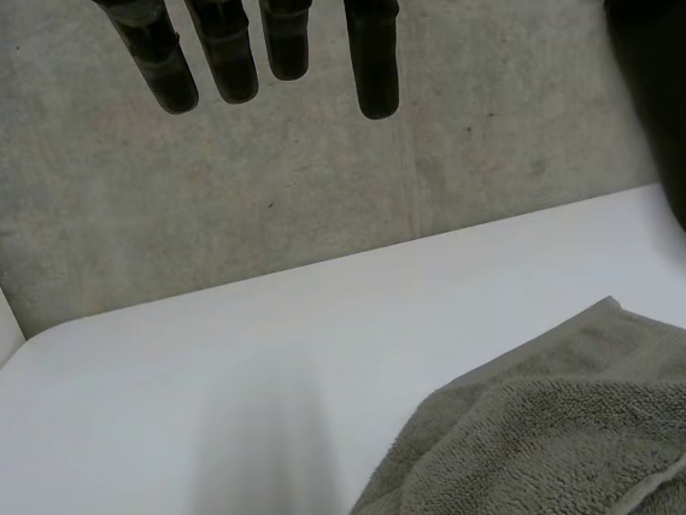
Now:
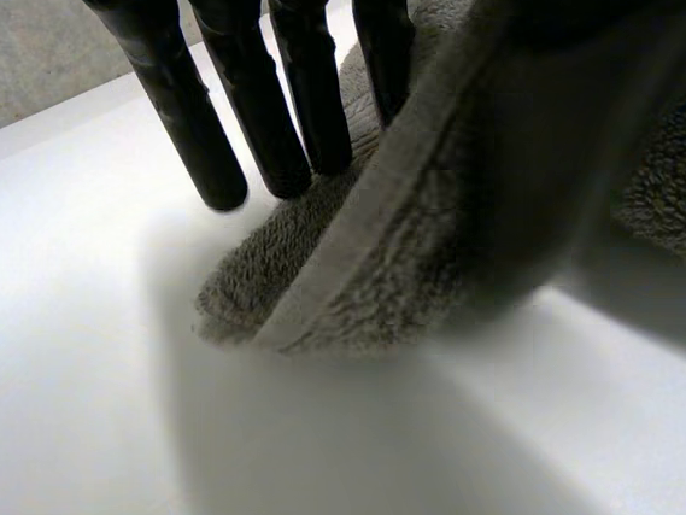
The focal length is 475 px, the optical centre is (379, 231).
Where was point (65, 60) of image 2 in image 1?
[241, 256]
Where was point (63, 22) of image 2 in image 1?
[249, 232]
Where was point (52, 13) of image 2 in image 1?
[244, 226]
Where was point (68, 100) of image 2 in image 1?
[232, 283]
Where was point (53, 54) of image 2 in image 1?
[235, 251]
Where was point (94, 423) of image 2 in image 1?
out of view
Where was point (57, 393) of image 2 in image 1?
out of view
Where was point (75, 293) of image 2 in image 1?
out of view
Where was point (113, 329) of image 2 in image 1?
out of view
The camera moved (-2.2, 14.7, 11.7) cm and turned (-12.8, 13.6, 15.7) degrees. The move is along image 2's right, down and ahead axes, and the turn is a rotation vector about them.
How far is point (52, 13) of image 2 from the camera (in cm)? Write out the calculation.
Match in image 1: (244, 226)
Lens distortion: small
With the camera's turn undone = (244, 226) rotated by (12.8, -13.6, -15.7) degrees = (96, 171)
Shift in y = 171 - 13 = 158 px
Pixels from centre = 171 - 231 = -60 px
Depth = (focal length × move down - pixels from centre × move ahead) / shift = (475 × 14.7 - (-60) × 11.7) / 158 = (6982.5 - (-702)) / 158 = 7684.5 / 158 = 48.6 cm
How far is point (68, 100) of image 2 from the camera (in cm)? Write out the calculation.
Match in image 1: (232, 283)
Lens distortion: small
With the camera's turn undone = (232, 283) rotated by (12.8, -13.6, -15.7) degrees = (107, 235)
Shift in y = 235 - 100 = 135 px
Pixels from centre = 235 - 231 = 4 px
Depth = (focal length × move down - pixels from centre × move ahead) / shift = (475 × 14.7 - 4 × 11.7) / 135 = (6982.5 - 46.8) / 135 = 6935.7 / 135 = 51.4 cm
